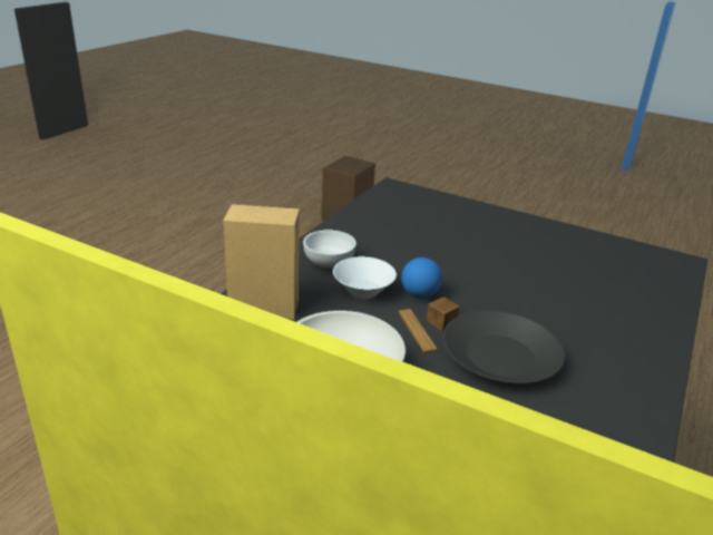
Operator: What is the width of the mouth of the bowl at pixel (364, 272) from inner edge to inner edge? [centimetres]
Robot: 10
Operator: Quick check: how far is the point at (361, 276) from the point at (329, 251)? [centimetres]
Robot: 11
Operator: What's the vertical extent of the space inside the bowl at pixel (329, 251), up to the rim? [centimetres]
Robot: 4
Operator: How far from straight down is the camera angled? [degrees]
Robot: 60
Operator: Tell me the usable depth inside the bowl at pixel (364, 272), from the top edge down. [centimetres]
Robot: 3
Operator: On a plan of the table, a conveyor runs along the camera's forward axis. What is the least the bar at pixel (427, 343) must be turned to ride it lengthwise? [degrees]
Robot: 19
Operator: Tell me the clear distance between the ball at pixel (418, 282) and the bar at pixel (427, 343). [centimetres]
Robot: 3
